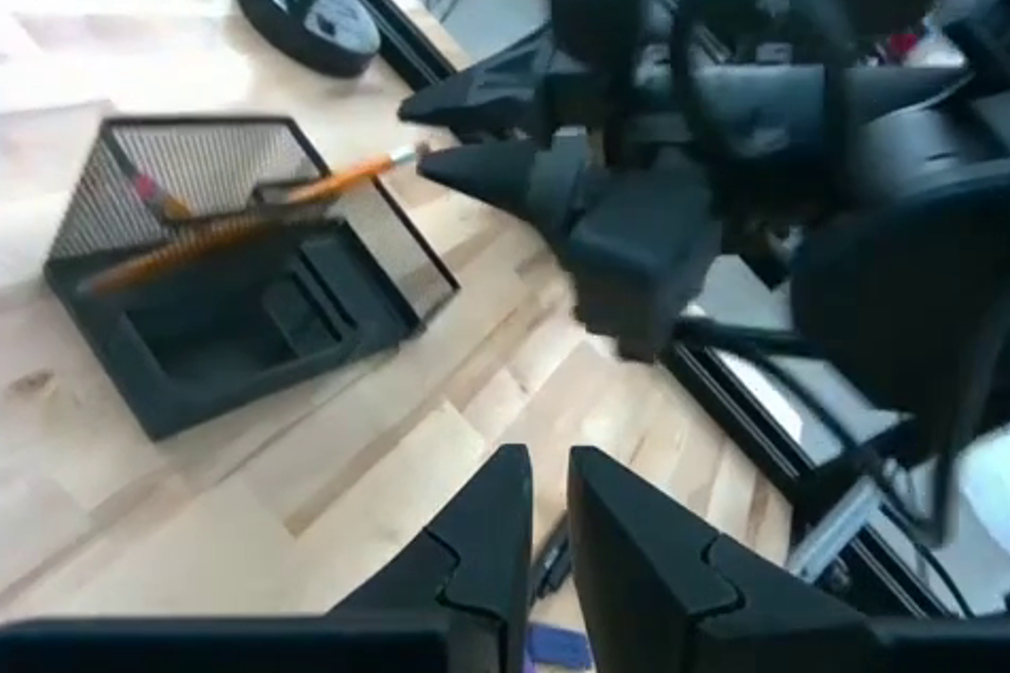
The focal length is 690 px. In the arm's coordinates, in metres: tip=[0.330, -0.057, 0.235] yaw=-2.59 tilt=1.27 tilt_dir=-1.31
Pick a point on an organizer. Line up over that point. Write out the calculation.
Organizer: pixel (325, 291)
Going straight down, the gripper lands: below the image
Offset right in the image ≈ 0.025 m
Offset up in the image ≈ 0.238 m
Image right, in the arm's axes = (cos(yaw), sin(yaw)) = (cos(-2.59), sin(-2.59)) = (-0.852, -0.524)
Image up, in the arm's axes = (-sin(yaw), cos(yaw)) = (0.524, -0.852)
Move = offset right × image right + offset up × image up = 0.025 × (-0.852, -0.524) + 0.238 × (0.524, -0.852) = (0.103, -0.216) m
Goal = tip + move = (0.330, -0.057) + (0.103, -0.216) = (0.433, -0.273) m
Length of the move = √(0.103² + (-0.216)²) = 0.239 m
Already lined up (within 0.02 m)? 0.239 ≥ 0.02, so no
